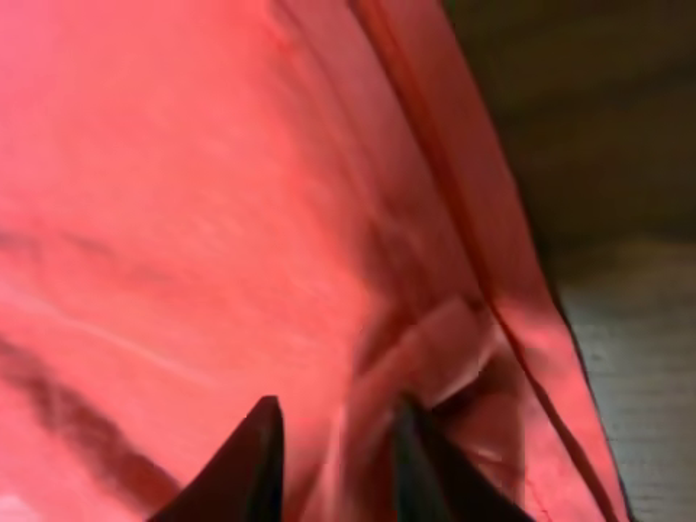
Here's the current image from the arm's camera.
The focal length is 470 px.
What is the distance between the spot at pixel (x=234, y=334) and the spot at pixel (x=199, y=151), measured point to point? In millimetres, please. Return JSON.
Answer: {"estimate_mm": 56}
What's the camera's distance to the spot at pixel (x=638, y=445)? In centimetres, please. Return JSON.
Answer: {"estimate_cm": 11.7}
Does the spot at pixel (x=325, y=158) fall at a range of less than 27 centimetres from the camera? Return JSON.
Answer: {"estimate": true}
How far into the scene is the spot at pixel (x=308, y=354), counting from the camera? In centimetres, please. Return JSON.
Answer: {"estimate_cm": 13.8}
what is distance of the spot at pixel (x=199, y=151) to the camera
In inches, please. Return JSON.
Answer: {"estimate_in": 5.2}
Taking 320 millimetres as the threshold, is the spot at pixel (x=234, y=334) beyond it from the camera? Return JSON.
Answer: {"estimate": false}
